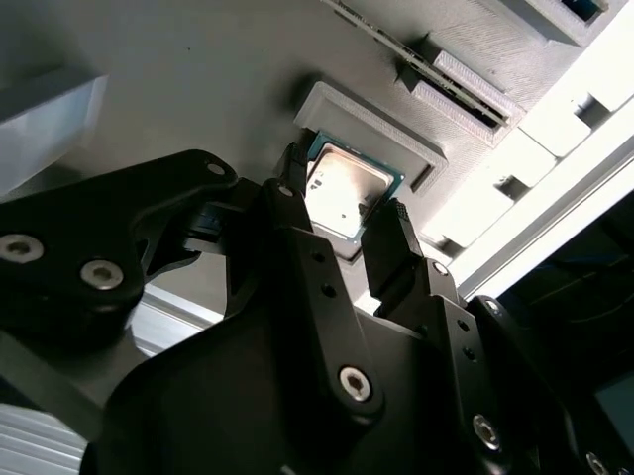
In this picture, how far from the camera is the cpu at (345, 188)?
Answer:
Around 153 millimetres.
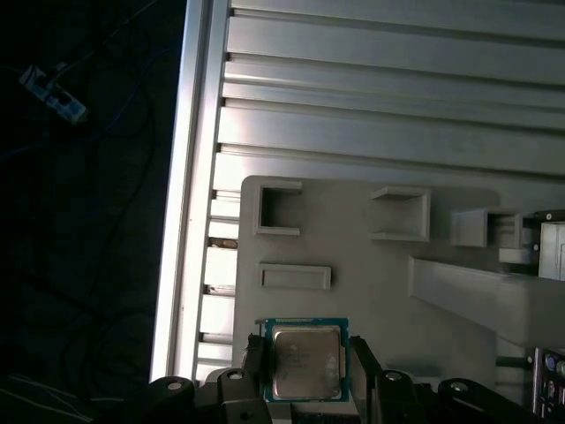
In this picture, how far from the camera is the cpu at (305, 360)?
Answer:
Around 152 millimetres.
